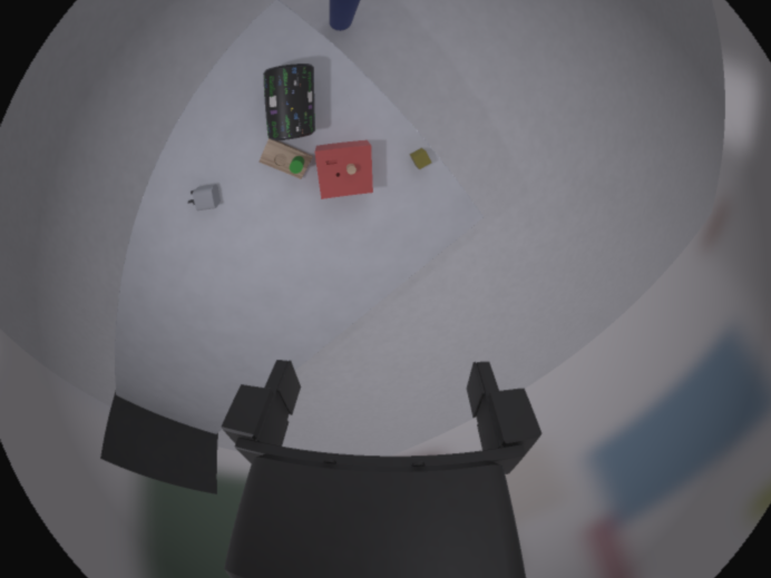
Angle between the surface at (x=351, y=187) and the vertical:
90 degrees
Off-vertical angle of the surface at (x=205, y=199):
89 degrees
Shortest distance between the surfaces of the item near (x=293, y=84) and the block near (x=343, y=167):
2.7 cm
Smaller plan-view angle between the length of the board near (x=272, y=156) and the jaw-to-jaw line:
34 degrees
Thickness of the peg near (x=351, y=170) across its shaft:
1.4 cm
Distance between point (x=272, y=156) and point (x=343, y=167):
12.6 cm
